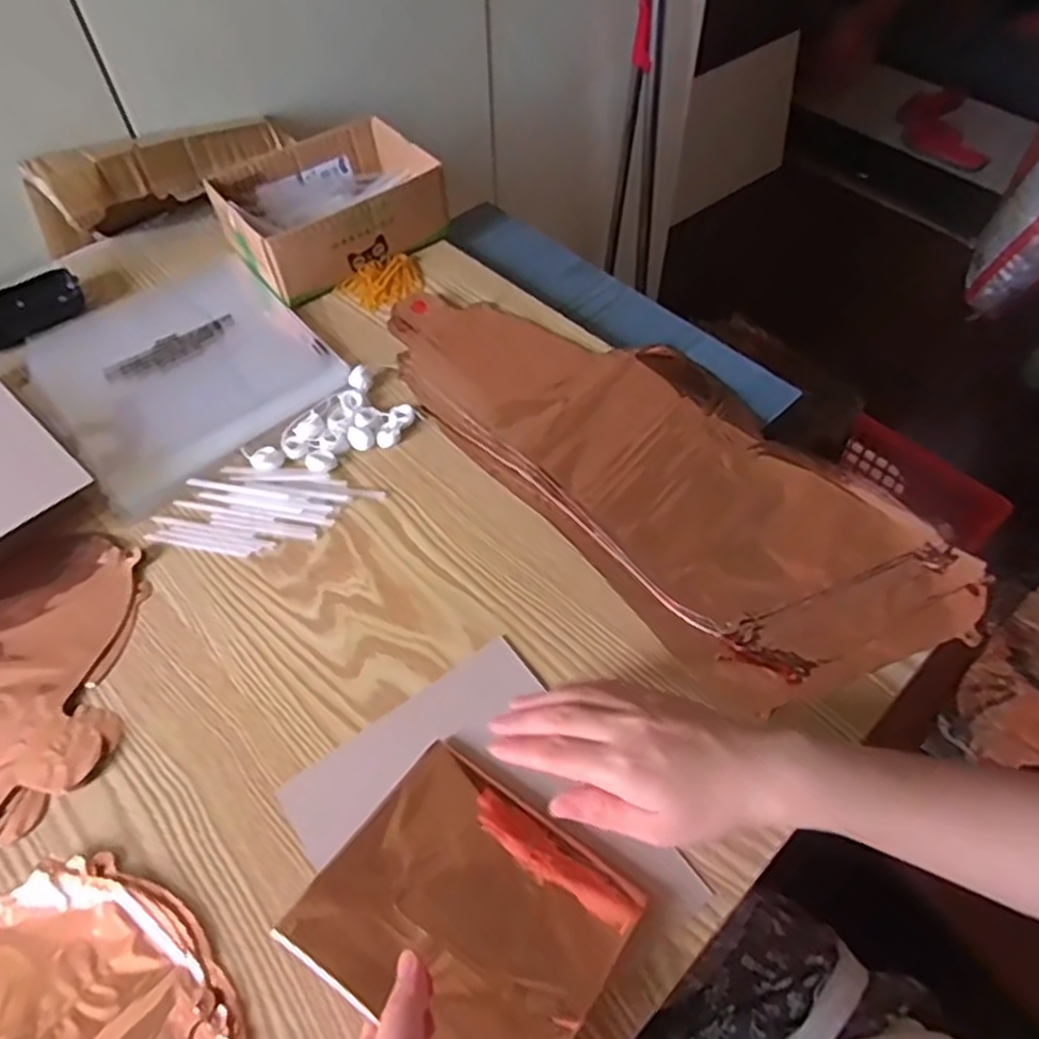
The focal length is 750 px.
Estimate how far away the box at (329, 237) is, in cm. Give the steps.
Opposite edges: (235, 250), (438, 159)
Real size ≈ 20.7 cm
Apparent size = √((438 - 235)² + (250 - 159)²) = 222 px
Distance from the camera = focal length · real size / apparent size = 750 · 20.7 / 222 = 69.9 cm
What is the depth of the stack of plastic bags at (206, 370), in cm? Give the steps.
Opposite edges: (66, 441), (279, 301)
Real size ≈ 21.3 cm
Apparent size = √((279 - 66)² + (441 - 301)²) = 255 px
Distance from the camera = focal length · real size / apparent size = 750 · 21.3 / 255 = 62.6 cm
